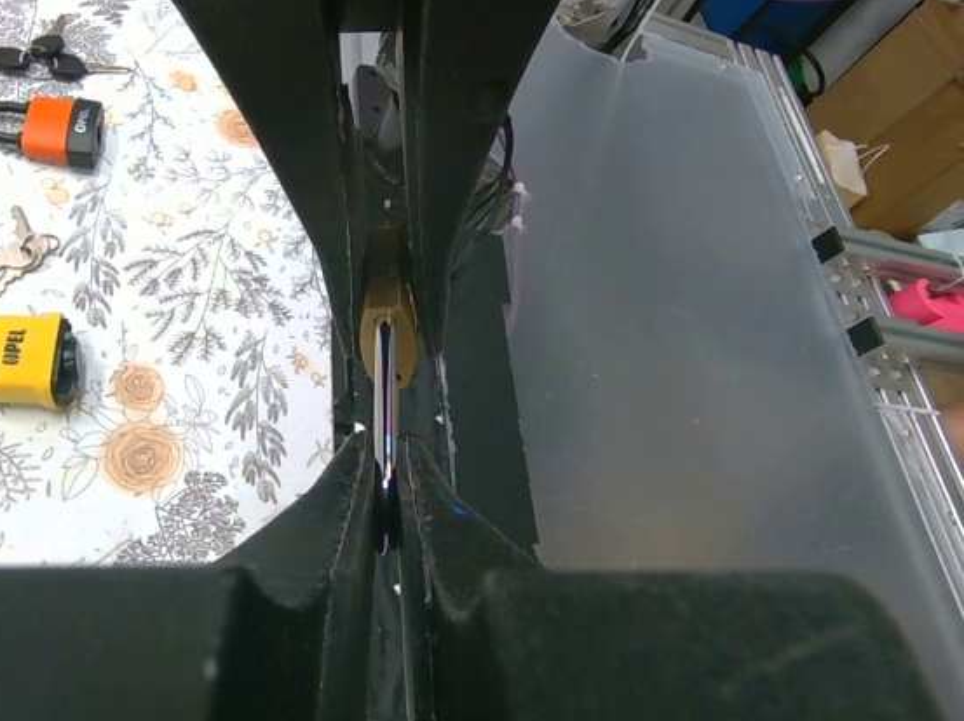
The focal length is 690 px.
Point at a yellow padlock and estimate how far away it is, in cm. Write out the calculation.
Location: (32, 350)
Edge pixels: (5, 316), (5, 403)
Size in the image = 403 - 316 = 87 px
Actual size ≈ 4.6 cm
Depth = focal length * actual size / size in the image = 690 * 4.6 / 87 = 36.5 cm
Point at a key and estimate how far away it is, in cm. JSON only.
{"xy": [9, 60], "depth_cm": 44.9}
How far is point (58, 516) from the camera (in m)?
0.34
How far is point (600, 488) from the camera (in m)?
0.47
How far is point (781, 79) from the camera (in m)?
0.84
